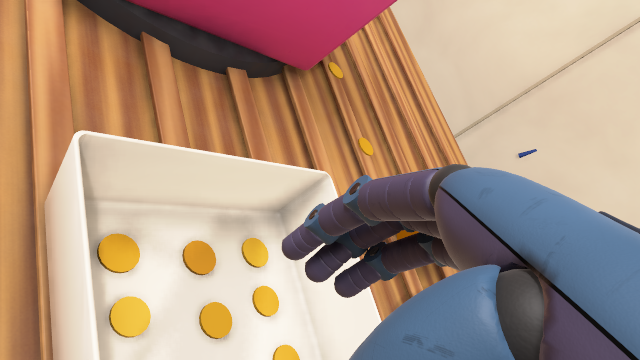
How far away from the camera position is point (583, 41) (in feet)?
4.28

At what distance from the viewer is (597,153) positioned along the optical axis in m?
1.25

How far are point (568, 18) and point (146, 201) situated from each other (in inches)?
54.31

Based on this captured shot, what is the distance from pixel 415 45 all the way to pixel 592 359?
1.75 meters

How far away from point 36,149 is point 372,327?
1.174 ft

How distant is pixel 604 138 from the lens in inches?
48.98

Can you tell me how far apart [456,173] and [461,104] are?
151.0 cm

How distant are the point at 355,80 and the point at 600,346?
0.94 m

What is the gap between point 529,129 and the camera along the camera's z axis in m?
1.38

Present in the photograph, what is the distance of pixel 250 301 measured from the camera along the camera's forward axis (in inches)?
18.38

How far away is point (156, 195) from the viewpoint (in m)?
0.43

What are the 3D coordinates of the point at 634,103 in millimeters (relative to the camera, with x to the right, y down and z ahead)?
(846, -206, 1205)

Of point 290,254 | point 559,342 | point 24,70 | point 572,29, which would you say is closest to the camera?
point 559,342

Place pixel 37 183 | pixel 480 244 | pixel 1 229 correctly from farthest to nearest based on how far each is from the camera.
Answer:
pixel 37 183
pixel 1 229
pixel 480 244

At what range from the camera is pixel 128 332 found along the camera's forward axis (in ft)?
1.19

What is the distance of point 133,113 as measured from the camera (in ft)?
1.66

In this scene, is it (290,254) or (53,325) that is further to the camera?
(53,325)

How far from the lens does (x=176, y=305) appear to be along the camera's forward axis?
16.05 inches

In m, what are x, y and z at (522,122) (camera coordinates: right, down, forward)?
(0.633, -0.180, 1.399)

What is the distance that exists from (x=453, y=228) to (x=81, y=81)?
48.1cm

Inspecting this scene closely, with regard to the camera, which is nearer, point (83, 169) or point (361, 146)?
point (83, 169)

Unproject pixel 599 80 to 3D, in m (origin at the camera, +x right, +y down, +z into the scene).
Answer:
(0.790, -0.281, 1.267)

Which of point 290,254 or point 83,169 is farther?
point 83,169
